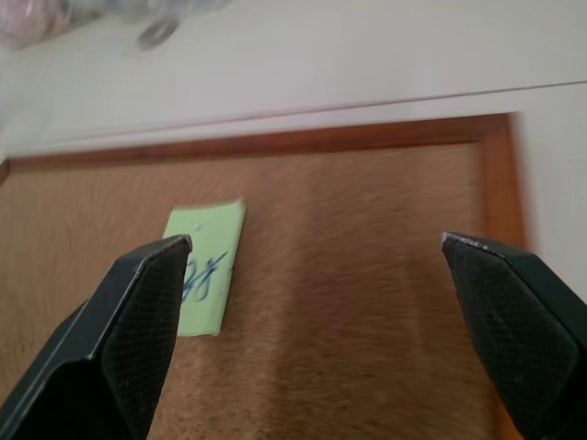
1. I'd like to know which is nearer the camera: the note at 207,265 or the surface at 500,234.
the surface at 500,234
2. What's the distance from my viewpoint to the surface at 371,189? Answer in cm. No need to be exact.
17 cm
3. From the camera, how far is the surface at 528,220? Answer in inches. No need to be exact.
6 in
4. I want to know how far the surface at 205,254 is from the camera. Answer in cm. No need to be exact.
19 cm
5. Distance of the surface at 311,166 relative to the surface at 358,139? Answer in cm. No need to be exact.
3 cm
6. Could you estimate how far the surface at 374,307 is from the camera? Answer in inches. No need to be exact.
5 in
